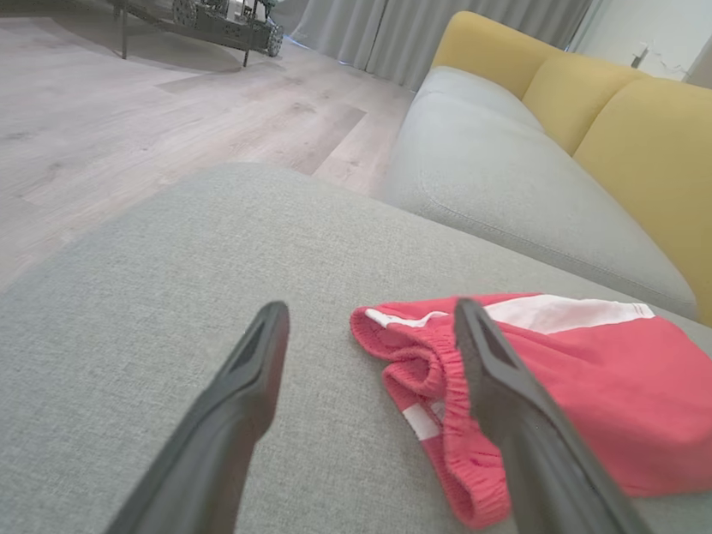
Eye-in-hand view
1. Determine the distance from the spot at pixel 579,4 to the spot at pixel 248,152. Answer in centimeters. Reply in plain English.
The spot at pixel 579,4 and the spot at pixel 248,152 sit about 314.4 cm from each other.
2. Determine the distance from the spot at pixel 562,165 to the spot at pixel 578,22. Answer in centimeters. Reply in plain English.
The spot at pixel 562,165 and the spot at pixel 578,22 sit about 294.6 cm from each other.
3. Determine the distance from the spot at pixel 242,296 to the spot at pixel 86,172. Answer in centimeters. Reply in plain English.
The spot at pixel 242,296 and the spot at pixel 86,172 sit about 98.2 cm from each other.
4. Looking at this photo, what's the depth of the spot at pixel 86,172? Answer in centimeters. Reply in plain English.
The spot at pixel 86,172 sits 103.4 cm from the camera.
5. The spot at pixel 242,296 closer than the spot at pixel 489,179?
Yes
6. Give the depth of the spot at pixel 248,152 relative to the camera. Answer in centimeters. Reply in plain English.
The spot at pixel 248,152 lies at roughly 142.2 cm from the camera.
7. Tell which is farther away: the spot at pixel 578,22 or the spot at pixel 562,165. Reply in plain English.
Comparing the spot at pixel 578,22 with the spot at pixel 562,165, the object at greater depth is the spot at pixel 578,22.
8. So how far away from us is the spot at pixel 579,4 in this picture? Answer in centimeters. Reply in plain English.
Along the camera's viewing axis, the spot at pixel 579,4 is 313.7 cm out.
